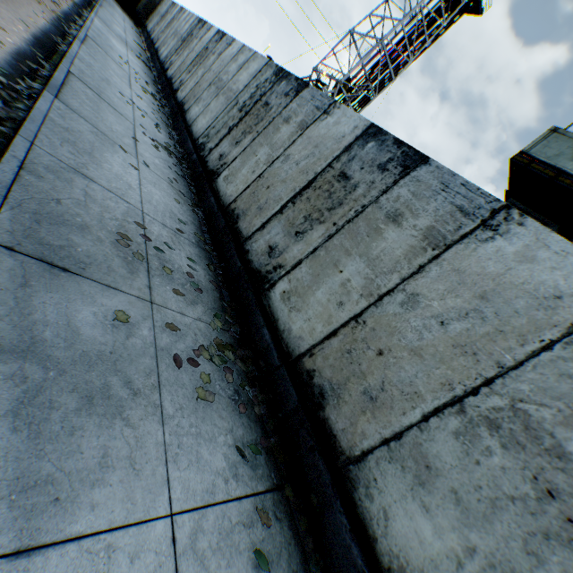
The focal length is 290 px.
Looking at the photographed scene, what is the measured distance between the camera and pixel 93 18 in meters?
11.1

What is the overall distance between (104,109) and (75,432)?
6.34 meters

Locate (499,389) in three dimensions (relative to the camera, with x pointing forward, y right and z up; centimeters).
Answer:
(239, 177, -85)

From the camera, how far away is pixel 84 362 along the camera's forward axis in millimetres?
2080

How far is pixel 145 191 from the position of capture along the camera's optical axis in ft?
15.6

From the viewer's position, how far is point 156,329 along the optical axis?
9.42 ft

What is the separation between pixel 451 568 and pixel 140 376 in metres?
2.81

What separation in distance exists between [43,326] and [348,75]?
3198cm

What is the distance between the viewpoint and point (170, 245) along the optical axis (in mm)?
4156

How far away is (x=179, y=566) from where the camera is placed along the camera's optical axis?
5.69 feet

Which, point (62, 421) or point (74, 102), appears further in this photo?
point (74, 102)

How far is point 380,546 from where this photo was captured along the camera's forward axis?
7.94 feet

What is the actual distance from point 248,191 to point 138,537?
5211 millimetres

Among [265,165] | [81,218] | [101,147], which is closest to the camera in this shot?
[81,218]

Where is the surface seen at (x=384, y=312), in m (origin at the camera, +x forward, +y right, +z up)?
(3.19, 1.09, -0.28)

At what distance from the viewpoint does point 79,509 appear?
1.54 meters

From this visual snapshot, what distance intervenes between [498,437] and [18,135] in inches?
216

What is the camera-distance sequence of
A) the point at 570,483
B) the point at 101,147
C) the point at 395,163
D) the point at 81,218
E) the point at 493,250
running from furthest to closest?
1. the point at 101,147
2. the point at 395,163
3. the point at 81,218
4. the point at 493,250
5. the point at 570,483

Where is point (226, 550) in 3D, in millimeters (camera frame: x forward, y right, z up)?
(2016, -425, -1855)

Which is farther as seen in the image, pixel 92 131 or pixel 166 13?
pixel 166 13

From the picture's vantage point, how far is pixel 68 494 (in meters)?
1.54

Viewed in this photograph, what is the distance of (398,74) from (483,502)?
116 feet
